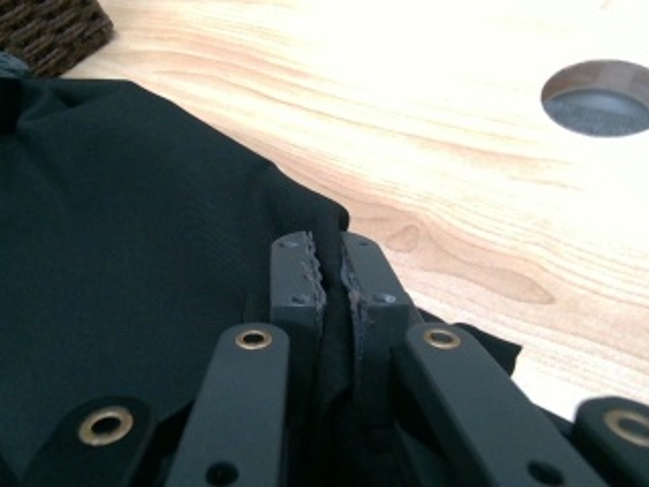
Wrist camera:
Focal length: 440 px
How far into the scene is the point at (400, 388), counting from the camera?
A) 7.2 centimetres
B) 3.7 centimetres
A
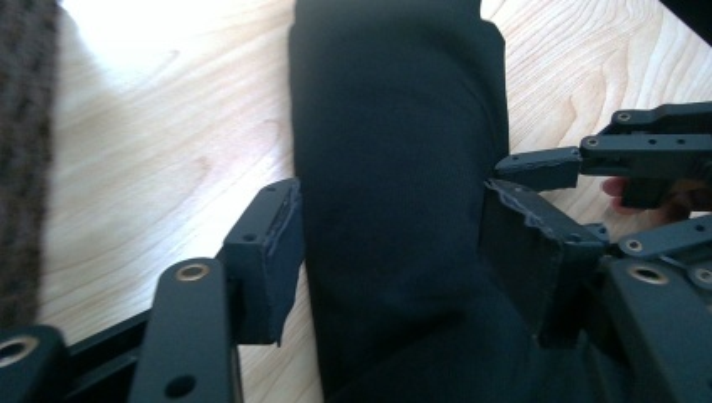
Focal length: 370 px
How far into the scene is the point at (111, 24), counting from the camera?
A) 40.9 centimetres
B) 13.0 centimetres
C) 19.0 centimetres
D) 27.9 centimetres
C
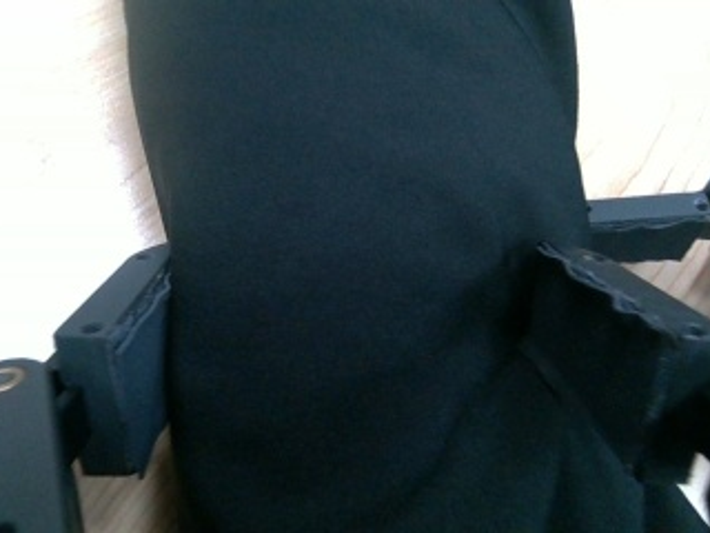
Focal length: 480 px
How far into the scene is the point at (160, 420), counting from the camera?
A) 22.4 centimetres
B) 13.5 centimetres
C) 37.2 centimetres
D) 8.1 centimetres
D
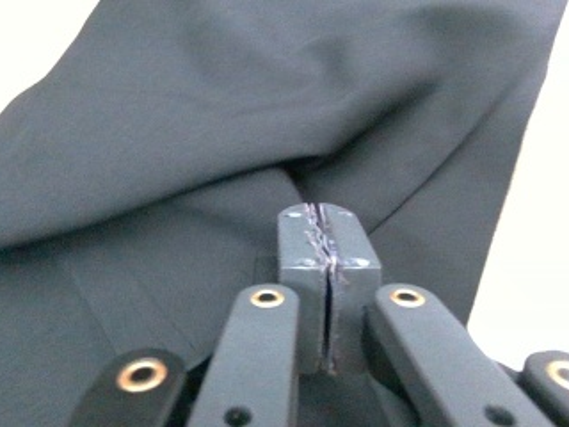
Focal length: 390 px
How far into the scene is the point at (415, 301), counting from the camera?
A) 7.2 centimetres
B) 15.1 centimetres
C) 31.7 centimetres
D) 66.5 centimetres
A
